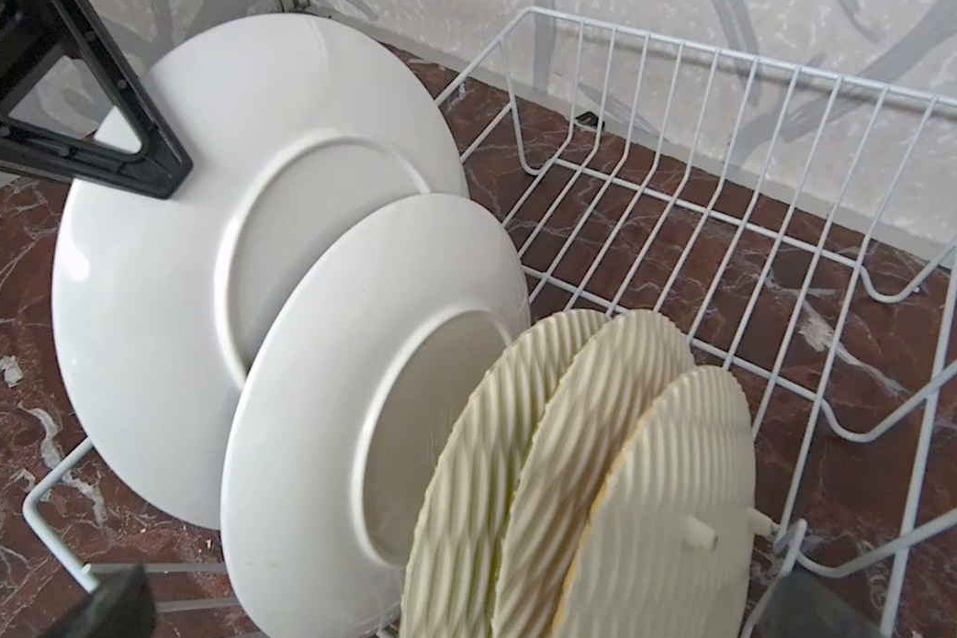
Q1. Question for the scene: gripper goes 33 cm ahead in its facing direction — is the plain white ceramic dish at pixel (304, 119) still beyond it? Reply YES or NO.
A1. NO

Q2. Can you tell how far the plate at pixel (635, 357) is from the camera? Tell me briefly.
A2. Looks like 24.8 cm.

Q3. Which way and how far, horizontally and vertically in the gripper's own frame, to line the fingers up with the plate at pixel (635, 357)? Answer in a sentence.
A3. It's 7.1 cm right and 6.1 cm down in the gripper's frame.

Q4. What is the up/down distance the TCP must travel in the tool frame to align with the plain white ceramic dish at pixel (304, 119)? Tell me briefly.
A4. Around 2.3 cm up, I think.

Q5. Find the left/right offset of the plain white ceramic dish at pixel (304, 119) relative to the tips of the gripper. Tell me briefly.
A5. Something like 5.8 cm left.

